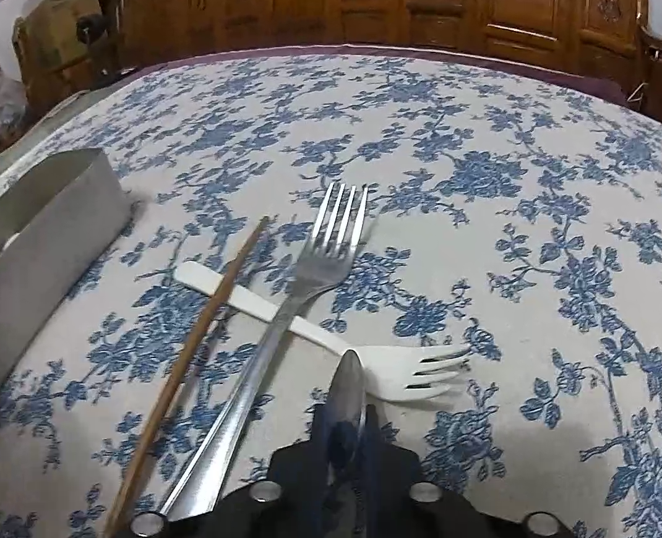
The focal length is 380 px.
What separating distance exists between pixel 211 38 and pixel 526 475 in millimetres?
1639

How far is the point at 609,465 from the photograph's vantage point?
9.7cm

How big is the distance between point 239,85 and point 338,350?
0.415 metres

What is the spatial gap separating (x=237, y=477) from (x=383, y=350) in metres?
0.072

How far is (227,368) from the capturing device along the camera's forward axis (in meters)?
0.148

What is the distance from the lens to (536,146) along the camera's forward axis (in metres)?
0.255

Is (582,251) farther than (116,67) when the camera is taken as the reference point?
No

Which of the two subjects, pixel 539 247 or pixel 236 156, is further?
pixel 236 156

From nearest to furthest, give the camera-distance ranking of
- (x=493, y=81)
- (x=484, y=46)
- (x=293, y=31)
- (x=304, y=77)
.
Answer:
(x=493, y=81), (x=304, y=77), (x=484, y=46), (x=293, y=31)

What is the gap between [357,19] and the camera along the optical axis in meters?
1.007

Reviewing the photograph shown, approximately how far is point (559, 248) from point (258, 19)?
1.387m

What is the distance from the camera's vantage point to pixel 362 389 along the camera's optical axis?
120 millimetres

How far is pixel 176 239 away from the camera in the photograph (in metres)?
0.216

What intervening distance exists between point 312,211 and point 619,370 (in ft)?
0.579

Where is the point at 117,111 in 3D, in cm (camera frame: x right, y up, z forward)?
(-33.6, 26.2, 50.2)

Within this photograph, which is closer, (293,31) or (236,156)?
(236,156)

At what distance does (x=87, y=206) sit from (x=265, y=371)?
0.533 feet

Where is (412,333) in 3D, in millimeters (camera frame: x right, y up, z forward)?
(33, -26, 150)

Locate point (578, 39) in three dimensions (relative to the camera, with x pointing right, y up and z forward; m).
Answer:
(0.638, 0.649, 0.720)

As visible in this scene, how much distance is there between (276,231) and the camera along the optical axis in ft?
0.680

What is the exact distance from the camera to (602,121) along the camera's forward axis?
0.993ft

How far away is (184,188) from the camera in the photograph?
0.260 meters

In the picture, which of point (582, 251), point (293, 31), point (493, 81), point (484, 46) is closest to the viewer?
point (582, 251)
